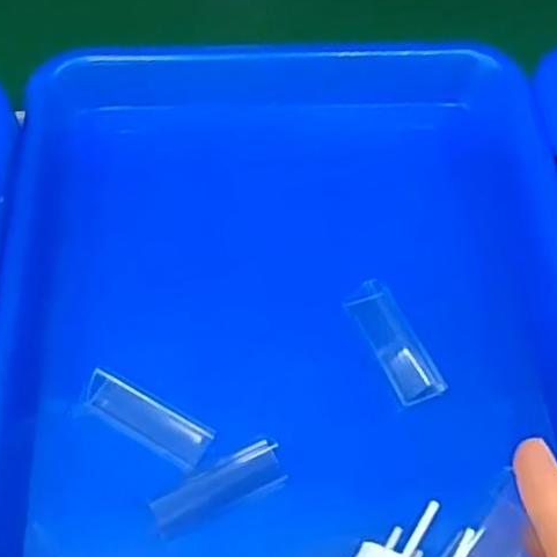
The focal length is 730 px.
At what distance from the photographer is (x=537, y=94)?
0.365 meters

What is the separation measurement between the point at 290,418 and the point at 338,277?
0.260ft

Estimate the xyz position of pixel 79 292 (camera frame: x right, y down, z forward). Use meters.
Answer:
(-0.092, 0.007, 0.327)

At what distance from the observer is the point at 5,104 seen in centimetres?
33.8

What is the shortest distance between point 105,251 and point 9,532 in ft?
0.445

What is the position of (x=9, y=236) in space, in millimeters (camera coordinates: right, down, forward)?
(-119, -18, 312)

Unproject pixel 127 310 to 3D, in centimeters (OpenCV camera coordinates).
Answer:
(-7.0, 1.5, 33.1)

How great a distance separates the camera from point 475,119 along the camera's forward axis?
1.210 ft

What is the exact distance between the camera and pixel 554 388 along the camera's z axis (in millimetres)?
299

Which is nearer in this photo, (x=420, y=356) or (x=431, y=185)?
(x=420, y=356)

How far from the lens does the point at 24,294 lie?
308mm

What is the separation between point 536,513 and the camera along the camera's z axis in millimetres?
198

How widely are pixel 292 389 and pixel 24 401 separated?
4.48 inches

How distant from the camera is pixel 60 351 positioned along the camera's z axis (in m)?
0.309

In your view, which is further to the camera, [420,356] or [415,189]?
[415,189]

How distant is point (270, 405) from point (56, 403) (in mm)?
91

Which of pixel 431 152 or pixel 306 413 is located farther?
pixel 431 152

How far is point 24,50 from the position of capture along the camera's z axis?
182.7cm

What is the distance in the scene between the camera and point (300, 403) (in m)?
0.313

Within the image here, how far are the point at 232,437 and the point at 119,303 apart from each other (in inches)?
3.29

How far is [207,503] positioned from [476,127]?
21.8 cm
